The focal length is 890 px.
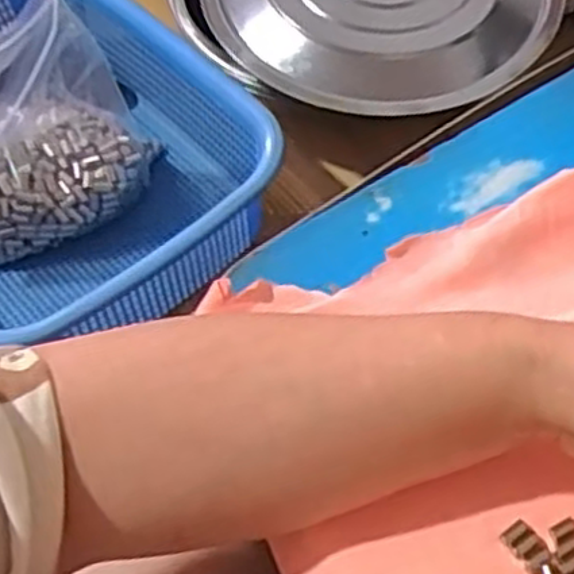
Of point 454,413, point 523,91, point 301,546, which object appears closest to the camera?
point 454,413

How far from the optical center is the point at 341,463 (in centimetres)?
32.4

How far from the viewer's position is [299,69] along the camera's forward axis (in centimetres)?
51.5

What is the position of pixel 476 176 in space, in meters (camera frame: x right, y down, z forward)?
(0.099, -0.058, 0.450)

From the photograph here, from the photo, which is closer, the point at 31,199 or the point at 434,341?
the point at 434,341

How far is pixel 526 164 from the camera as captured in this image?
0.452 m

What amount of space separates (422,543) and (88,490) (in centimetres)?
12.4

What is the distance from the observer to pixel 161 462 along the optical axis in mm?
325

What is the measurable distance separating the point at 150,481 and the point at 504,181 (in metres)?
0.233

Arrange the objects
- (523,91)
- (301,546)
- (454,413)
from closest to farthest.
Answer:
(454,413) → (301,546) → (523,91)

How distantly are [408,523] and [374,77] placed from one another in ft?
0.874

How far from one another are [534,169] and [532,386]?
0.174 m

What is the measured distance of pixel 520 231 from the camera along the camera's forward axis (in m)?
0.408

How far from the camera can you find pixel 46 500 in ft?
1.063

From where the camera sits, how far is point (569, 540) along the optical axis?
33.3 cm

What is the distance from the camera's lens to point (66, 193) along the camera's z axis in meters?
0.515

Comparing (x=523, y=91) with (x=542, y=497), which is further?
(x=523, y=91)

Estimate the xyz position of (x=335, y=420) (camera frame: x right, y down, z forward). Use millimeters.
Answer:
(18, 47, 321)

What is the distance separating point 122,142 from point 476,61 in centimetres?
21.1

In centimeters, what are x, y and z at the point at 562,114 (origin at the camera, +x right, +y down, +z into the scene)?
(15.2, -9.5, 46.9)

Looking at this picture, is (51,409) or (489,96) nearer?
(51,409)

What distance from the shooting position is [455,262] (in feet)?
1.341

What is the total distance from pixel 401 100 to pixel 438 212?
0.094 metres
